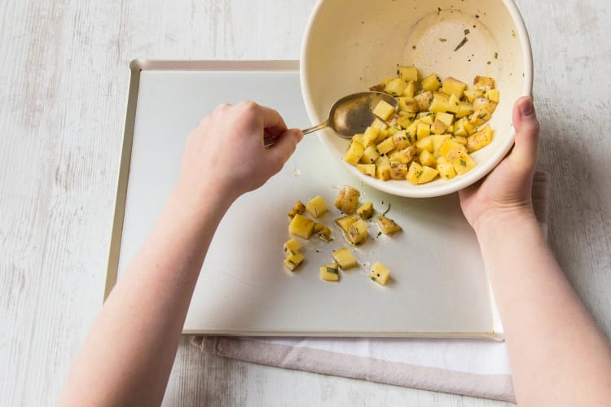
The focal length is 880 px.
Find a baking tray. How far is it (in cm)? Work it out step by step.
Location: (261, 223)
Opposite edges: (127, 129), (502, 337)
Span in the image = sqrt((502 - 127)^2 + (337 - 129)^2) = 429 px
Actual span: about 43.2 cm
Depth = focal length * actual span / span in the image = 880 * 43.2 / 429 = 88.6 cm
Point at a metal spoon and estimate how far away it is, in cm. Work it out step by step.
Location: (349, 115)
Opposite edges: (265, 146), (393, 98)
Span in the image = sqrt((393 - 265)^2 + (146 - 98)^2) = 137 px
Actual span: about 13.9 cm
Depth = focal length * actual span / span in the image = 880 * 13.9 / 137 = 89.3 cm
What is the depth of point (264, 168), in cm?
82.4
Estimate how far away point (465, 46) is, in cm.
90.8
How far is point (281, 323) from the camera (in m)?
0.862
